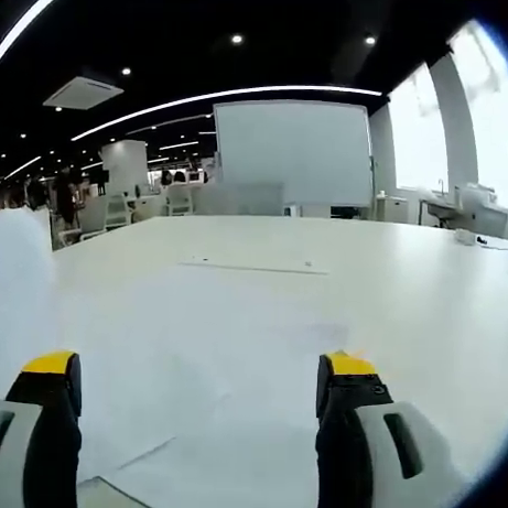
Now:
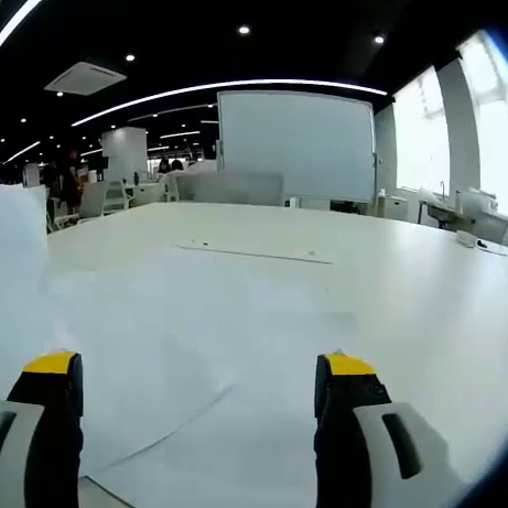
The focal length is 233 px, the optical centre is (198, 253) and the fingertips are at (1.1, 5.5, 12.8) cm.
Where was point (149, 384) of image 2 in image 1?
[150, 395]
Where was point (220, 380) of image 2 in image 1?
[219, 391]
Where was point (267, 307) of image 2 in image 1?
[265, 320]
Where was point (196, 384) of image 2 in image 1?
[195, 394]
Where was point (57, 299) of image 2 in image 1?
[62, 317]
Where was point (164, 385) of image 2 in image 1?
[165, 395]
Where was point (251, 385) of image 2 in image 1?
[250, 394]
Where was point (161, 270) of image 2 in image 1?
[163, 286]
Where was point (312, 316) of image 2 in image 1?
[310, 327]
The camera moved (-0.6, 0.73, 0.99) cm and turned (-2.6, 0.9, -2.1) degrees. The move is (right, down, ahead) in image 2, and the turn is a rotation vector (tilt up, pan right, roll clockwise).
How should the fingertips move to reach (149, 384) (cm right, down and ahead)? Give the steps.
In image 1: (150, 395)
Lens distortion: too large to triangulate
Depth ≈ 14.5 cm
Right of the camera ≈ -3.5 cm
Down from the camera ≈ 9.4 cm
From the fingertips = (right, down, depth) − fingertips = (-3.5, 9.4, 14.5) − (1.1, 5.5, 12.8) = (-4.6, 3.9, 1.7) cm
Between the fingers? no
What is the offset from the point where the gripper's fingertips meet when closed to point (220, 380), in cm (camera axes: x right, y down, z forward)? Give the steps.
In image 1: (219, 391)
Lens distortion: large, but it has little effect on this depth
Corrected for the turn = (219, 391) rotated by (2.6, -0.9, 2.1) degrees = (210, 378)
Disparity in x = 210 − 220 = -10 px
Pixels from centre = 210 − 198 = 12 px
Depth = (focal length × move right − pixels from centre × move ahead) ÷ disparity = (233 × (-0.6) − 12 × 0.99) ÷ (-10) = (-139.8 − 11.88) ÷ (-10) = -151.68 ÷ (-10) = 15.2 cm
Right of the camera ≈ 1.6 cm
Down from the camera ≈ 9.3 cm
From the fingertips = (right, down, depth) − fingertips = (1.6, 9.3, 15.2) − (1.1, 5.5, 12.8) = (0.5, 3.8, 2.4) cm
Between the fingers? no
